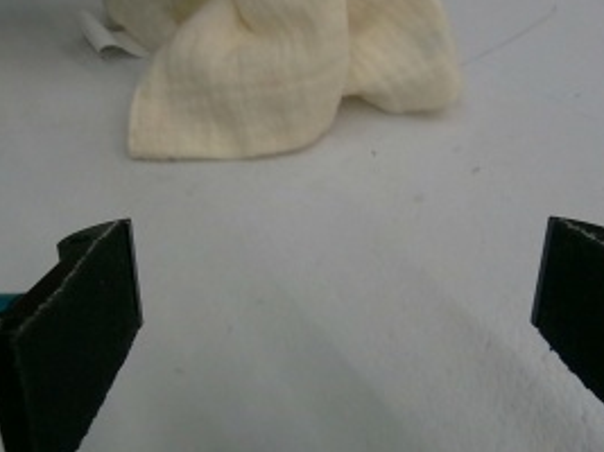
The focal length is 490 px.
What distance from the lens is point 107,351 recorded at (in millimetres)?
85

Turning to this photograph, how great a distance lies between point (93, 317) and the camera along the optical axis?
0.267 ft

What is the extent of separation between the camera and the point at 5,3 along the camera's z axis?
0.308m

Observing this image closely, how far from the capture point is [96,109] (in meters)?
0.235

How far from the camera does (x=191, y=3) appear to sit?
24.7cm

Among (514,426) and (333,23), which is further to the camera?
(333,23)

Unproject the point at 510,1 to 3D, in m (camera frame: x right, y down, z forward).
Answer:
(0.136, -0.147, 0.324)

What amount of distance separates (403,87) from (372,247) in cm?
9.0

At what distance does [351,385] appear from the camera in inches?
5.84

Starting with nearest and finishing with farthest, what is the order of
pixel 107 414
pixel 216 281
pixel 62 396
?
1. pixel 62 396
2. pixel 107 414
3. pixel 216 281

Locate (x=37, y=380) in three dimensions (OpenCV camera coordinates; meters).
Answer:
(-0.035, 0.021, 0.064)

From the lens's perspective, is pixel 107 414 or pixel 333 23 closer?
pixel 107 414

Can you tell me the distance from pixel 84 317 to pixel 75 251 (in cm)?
1.2

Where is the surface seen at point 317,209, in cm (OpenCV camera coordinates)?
(0.6, -0.7, 19.6)

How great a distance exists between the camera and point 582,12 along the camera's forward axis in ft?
1.035

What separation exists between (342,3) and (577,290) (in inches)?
6.54

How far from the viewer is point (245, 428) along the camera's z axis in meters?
0.139

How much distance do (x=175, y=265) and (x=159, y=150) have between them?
63mm

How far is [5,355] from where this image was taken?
0.061 meters

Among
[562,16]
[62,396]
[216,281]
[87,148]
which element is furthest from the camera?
[562,16]

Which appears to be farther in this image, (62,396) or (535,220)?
(535,220)

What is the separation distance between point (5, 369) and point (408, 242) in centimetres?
14.7

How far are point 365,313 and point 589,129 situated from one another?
154 mm
